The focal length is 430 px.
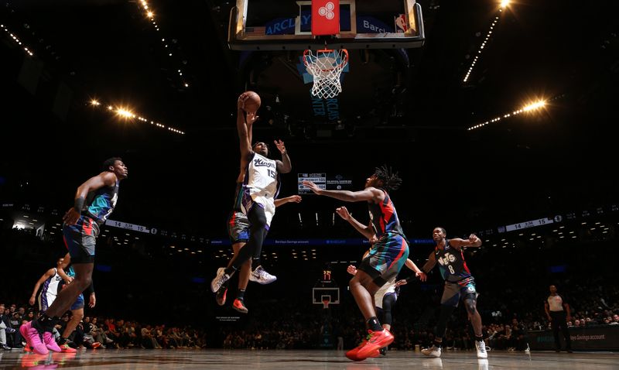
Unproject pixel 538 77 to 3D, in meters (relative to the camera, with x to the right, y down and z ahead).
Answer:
(7.77, -3.64, 14.69)

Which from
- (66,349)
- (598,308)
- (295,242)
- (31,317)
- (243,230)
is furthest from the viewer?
(295,242)

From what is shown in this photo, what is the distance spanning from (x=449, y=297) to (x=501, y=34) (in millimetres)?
8615

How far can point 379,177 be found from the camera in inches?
196

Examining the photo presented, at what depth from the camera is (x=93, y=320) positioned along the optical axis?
48.5 ft

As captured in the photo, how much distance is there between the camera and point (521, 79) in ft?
48.5

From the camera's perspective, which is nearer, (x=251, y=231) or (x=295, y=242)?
(x=251, y=231)

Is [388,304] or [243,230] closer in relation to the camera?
[243,230]

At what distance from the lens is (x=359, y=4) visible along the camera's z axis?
9.20 m

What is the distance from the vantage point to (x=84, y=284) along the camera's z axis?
446 centimetres

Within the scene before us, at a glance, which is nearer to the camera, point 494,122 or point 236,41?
point 236,41

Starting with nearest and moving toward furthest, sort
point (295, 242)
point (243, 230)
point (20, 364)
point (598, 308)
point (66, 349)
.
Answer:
point (20, 364) < point (243, 230) < point (66, 349) < point (598, 308) < point (295, 242)

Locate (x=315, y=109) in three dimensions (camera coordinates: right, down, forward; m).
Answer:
(0.21, -2.68, 15.37)

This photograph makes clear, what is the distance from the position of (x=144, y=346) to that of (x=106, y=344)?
180 centimetres

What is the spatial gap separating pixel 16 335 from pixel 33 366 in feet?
31.5

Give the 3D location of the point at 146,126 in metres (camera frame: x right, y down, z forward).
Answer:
(-6.72, -2.41, 17.84)

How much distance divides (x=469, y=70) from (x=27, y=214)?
66.2ft

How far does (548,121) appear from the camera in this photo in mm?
17438

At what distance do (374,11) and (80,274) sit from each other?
6.86 m

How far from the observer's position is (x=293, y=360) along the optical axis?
5.39 meters

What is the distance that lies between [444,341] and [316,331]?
7.02 m

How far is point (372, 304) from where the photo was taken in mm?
4480

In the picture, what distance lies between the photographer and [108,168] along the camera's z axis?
5.06 metres
